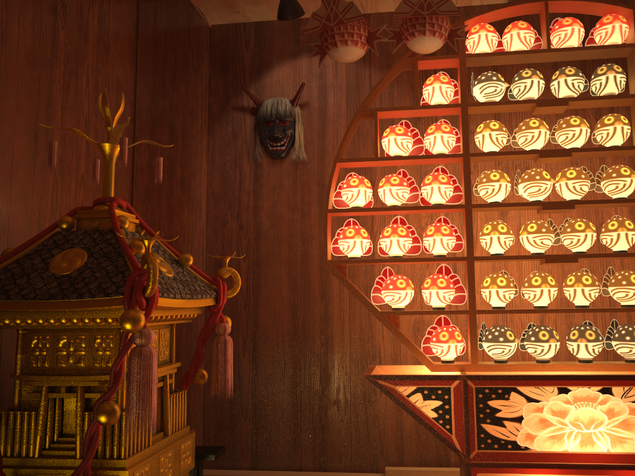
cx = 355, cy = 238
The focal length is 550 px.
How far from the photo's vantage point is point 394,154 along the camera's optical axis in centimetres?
240

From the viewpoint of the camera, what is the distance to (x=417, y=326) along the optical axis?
9.46ft

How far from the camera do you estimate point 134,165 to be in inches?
90.0

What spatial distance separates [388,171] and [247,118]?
869 mm

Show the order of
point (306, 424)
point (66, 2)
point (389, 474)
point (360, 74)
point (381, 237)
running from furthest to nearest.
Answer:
point (360, 74) → point (306, 424) → point (389, 474) → point (381, 237) → point (66, 2)

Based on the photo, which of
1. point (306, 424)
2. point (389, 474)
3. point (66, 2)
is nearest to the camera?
point (66, 2)

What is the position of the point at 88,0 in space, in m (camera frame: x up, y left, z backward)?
(0.87, 0.98, -2.01)

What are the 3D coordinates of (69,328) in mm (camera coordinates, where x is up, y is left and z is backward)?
(-218, 692, -1323)

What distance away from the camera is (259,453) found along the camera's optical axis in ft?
9.51

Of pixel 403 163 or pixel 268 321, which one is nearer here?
pixel 403 163

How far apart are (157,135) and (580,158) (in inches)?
83.6

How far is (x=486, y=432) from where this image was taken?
6.79 ft

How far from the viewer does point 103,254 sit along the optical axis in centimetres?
137

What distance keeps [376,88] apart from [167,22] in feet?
3.61

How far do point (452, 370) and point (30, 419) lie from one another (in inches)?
58.8

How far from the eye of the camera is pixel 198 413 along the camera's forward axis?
9.47ft

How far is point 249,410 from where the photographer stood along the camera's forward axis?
2.93 meters

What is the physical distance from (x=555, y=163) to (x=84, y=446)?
2511mm

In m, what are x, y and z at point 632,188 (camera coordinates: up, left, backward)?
(0.20, -1.13, -2.24)

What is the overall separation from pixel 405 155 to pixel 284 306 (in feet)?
3.55

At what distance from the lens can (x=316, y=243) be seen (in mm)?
2994

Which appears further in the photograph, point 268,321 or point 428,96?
point 268,321

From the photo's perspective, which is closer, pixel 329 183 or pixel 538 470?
pixel 538 470
